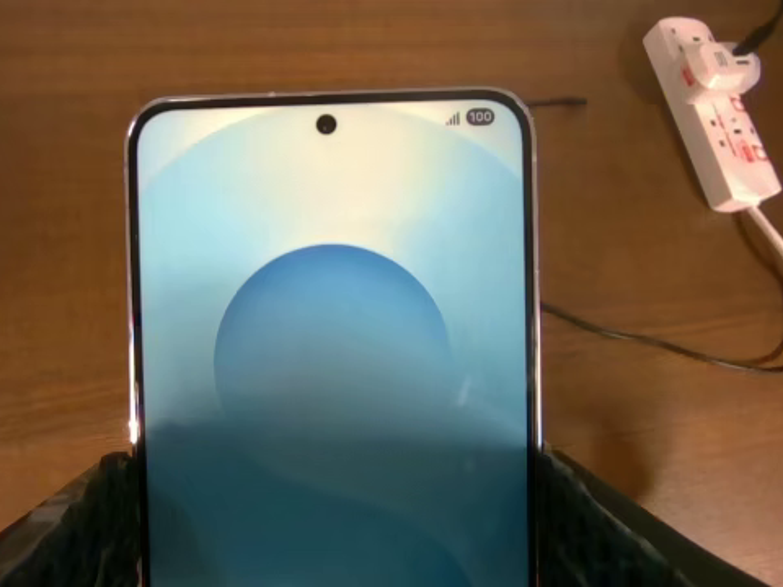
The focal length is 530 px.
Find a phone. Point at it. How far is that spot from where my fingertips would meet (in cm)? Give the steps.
Where the fingertips would meet: at (336, 482), depth: about 9.5 cm
Phone: at (331, 211), depth: about 9.2 cm
Ahead = object depth - fingertip depth = 9.2 - 9.5 = -0.3 cm
Right of the fingertips: about -0.1 cm
Down from the fingertips: about -4.8 cm
Distance = sqrt(ahead^2 + right^2 + down^2) = sqrt((-0.3)^2 + (-0.1)^2 + (-4.8)^2) = 4.8 cm
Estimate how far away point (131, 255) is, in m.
0.093
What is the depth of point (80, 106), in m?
0.426
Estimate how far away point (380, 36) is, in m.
0.495
